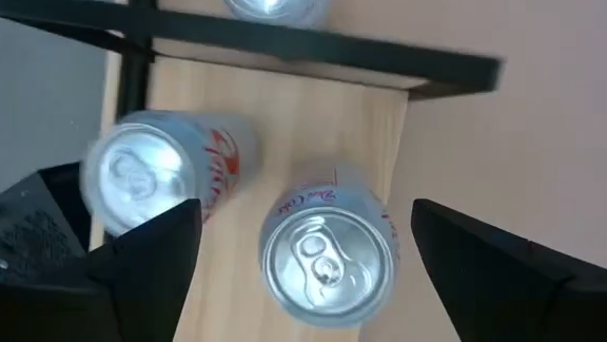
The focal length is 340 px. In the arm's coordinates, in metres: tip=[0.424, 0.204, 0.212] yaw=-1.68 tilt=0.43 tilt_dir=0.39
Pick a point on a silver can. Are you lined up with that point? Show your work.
Silver can: at (328, 252)
Spot straight below the gripper: (317, 205)
Gap right in the picture ≈ 0.004 m
Gap up in the picture ≈ -0.020 m
Picture right, in the arm's axes = (cos(yaw), sin(yaw)) = (cos(-1.68), sin(-1.68)) = (-0.109, -0.994)
Picture up, in the arm's axes = (-sin(yaw), cos(yaw)) = (0.994, -0.109)
Move = gap right × picture right + gap up × picture up = 0.004 × (-0.109, -0.994) + (-0.020) × (0.994, -0.109) = (-0.020, -0.002) m
Goal = tip + move = (0.424, 0.204) + (-0.020, -0.002) = (0.404, 0.202) m
Length of the move = √((-0.020)² + (-0.002)²) = 0.02010 m
Lined up (within 0.02 m)? 0.02010 ≥ 0.02, so no
